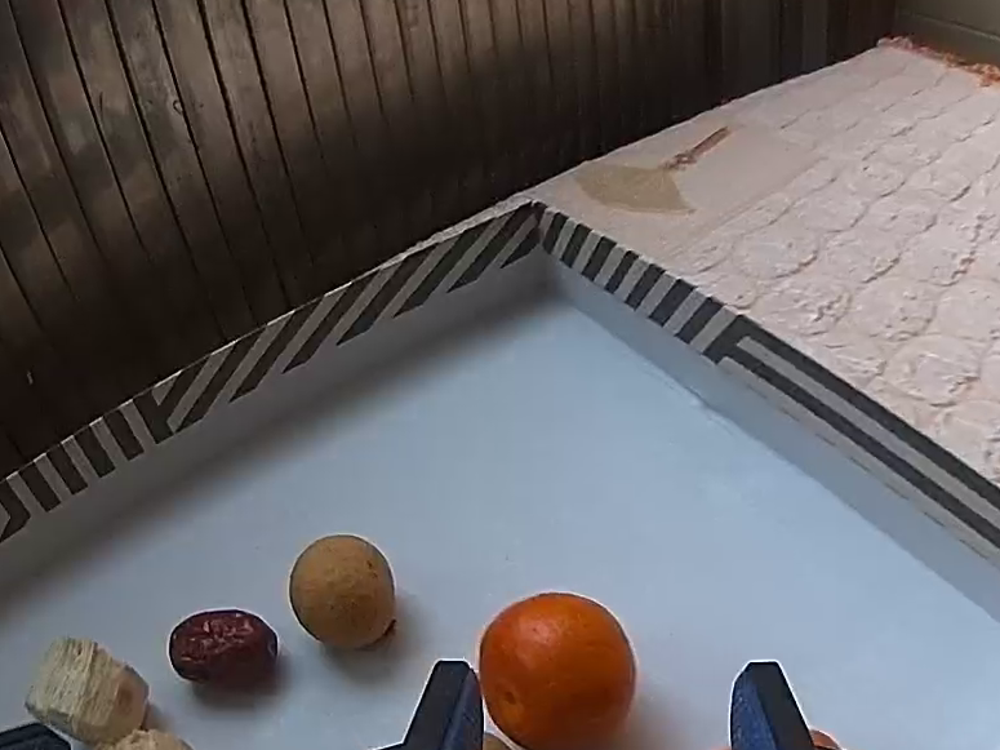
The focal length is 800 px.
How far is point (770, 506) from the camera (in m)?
0.21
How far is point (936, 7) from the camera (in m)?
0.61
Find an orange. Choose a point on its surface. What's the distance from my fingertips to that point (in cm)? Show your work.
Where the fingertips would meet: pixel (599, 705), depth ≈ 12.9 cm
Orange: pixel (555, 655), depth ≈ 15.1 cm
Ahead = object depth - fingertip depth = 15.1 - 12.9 = 2.2 cm
Right of the fingertips ≈ -0.8 cm
Down from the fingertips ≈ -0.4 cm
Straight-line distance = √(ahead² + right² + down²) = √(2.2² + (-0.8)² + (-0.4)²) = 2.4 cm
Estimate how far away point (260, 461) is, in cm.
23.7
